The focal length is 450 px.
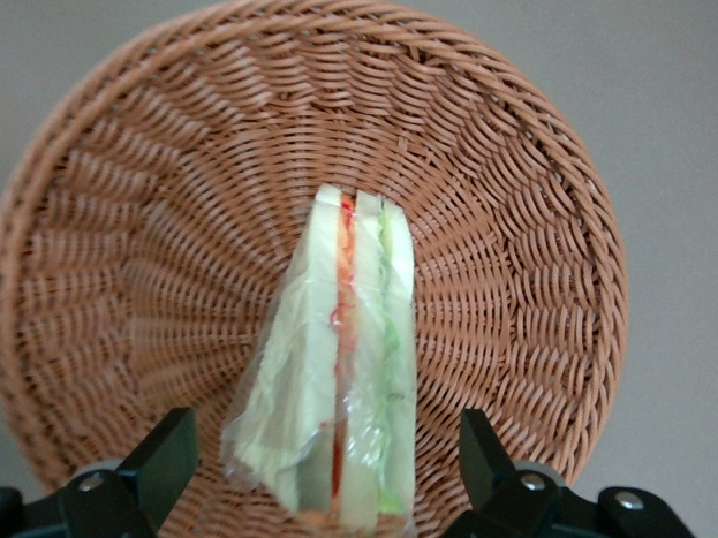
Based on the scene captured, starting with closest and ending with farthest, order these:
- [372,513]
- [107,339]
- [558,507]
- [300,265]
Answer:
[558,507], [372,513], [300,265], [107,339]

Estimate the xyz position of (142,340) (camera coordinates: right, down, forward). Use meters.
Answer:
(-0.118, 0.039, 0.245)

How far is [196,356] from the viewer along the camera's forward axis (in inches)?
9.60

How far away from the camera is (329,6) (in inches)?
7.64

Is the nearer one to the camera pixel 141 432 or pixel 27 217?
pixel 27 217

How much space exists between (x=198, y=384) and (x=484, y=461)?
17.8 centimetres

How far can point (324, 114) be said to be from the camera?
0.24 metres

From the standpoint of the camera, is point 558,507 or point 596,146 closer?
point 558,507

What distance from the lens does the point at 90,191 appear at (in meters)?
0.22

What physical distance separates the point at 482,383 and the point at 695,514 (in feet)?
0.54

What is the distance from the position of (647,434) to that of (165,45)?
336 mm

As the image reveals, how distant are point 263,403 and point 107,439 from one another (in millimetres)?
103

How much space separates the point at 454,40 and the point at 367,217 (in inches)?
3.42

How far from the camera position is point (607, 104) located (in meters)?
0.25

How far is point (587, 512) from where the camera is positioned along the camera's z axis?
3.89 inches

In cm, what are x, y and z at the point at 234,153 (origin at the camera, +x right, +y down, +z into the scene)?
(-6.7, -6.2, 24.1)

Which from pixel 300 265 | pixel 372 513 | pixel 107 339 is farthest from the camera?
pixel 107 339

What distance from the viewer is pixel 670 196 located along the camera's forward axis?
0.848 feet

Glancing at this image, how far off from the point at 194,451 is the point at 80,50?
0.23m

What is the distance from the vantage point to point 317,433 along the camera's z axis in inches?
6.02

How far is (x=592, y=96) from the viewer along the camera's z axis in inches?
9.98

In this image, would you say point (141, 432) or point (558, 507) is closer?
point (558, 507)

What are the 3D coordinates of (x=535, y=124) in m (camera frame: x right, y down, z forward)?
(0.080, -0.065, 0.201)
